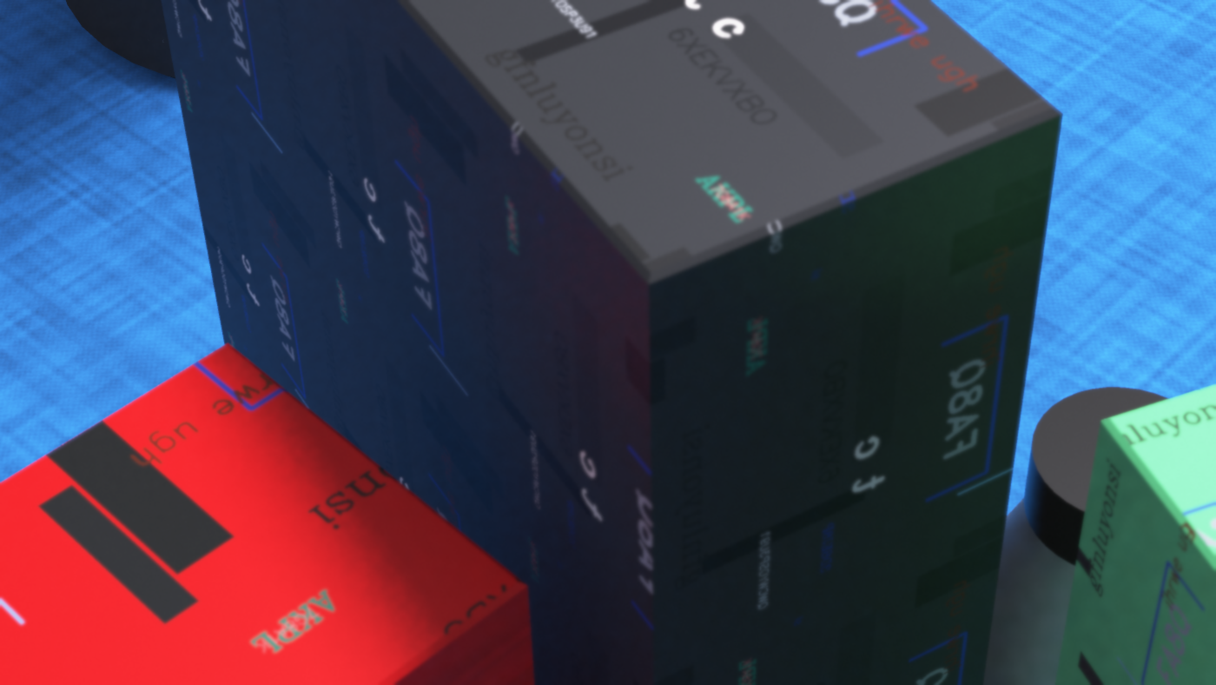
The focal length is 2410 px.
Operator: Need depth of pixel (846,593) from the camera. A rough figure will do.
Robot: 33 cm
Operator: Need depth of pixel (255,239) from the camera. A rough figure will do.
Robot: 42 cm
Operator: Need depth of pixel (1060,565) from the camera. A rough figure will do.
Robot: 39 cm
Operator: Need depth of pixel (1041,75) from the camera. A rough figure will do.
Robot: 65 cm
Operator: Need depth of pixel (1137,648) from the camera. A rough figure will do.
Robot: 31 cm
Operator: Need depth of pixel (646,58) from the camera. A rough figure will do.
Robot: 30 cm
Operator: I want to know how far pixel (644,676) is from the camera. A rough figure will do.
Robot: 32 cm
